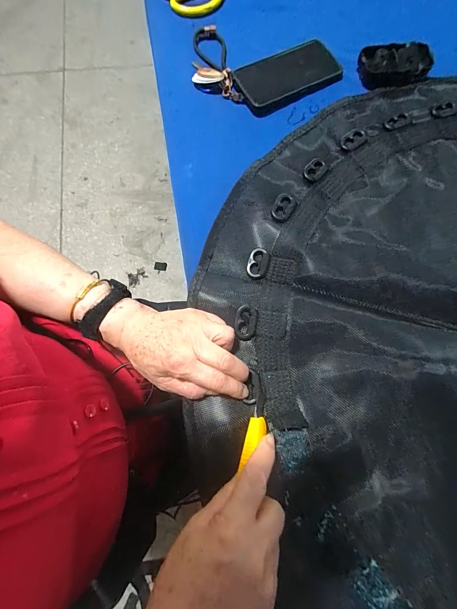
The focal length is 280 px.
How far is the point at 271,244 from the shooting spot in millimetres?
359

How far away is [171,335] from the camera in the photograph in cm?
29.8

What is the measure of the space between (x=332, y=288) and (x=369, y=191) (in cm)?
15.7

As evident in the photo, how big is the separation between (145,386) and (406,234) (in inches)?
16.08

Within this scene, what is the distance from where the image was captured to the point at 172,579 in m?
0.200

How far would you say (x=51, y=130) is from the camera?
4.335ft

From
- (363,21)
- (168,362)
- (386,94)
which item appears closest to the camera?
(168,362)

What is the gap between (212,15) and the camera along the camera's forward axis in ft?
1.516

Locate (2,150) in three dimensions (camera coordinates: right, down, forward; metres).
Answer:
(-1.060, -0.722, 1.298)

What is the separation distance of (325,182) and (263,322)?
223mm

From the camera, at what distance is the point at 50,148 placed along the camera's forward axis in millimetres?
1293

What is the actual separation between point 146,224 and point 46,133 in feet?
2.321

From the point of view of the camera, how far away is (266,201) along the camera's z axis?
14.49 inches

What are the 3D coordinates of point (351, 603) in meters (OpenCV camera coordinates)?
(0.126, 0.305, 0.284)

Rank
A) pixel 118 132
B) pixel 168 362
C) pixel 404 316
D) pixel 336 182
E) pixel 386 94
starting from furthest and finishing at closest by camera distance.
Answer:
1. pixel 118 132
2. pixel 386 94
3. pixel 336 182
4. pixel 404 316
5. pixel 168 362

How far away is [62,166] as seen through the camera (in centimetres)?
127.9

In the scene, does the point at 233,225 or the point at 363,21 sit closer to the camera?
the point at 233,225

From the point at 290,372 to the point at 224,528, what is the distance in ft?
0.552

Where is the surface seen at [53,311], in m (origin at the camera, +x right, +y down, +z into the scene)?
(-0.200, 0.008, 0.316)

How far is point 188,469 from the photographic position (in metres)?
0.418

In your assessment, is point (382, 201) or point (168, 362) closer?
point (168, 362)

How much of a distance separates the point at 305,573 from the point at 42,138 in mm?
1750

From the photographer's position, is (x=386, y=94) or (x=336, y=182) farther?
(x=386, y=94)
